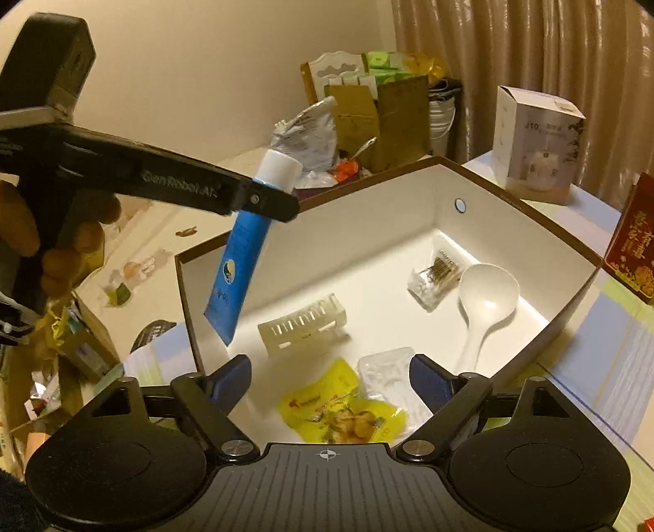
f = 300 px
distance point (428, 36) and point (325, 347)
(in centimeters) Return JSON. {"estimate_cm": 187.3}
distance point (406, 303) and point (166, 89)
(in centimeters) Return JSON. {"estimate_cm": 151.6}
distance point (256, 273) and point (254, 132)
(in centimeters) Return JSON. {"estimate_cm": 147.8}
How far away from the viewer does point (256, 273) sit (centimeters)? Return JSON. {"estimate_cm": 34.3}
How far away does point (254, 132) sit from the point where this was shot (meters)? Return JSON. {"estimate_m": 1.576}
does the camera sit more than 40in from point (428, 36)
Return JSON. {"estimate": true}
